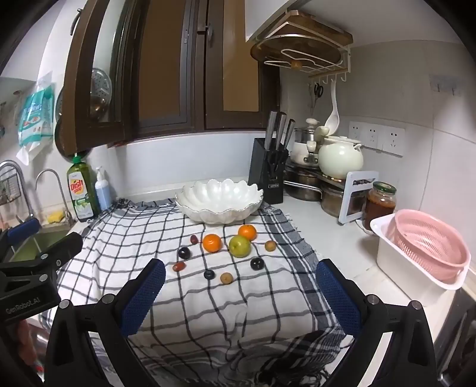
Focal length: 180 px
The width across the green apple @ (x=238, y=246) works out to 4.9 cm.
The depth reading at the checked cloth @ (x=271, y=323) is 23.9 cm.
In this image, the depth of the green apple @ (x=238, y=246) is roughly 38.1 cm.
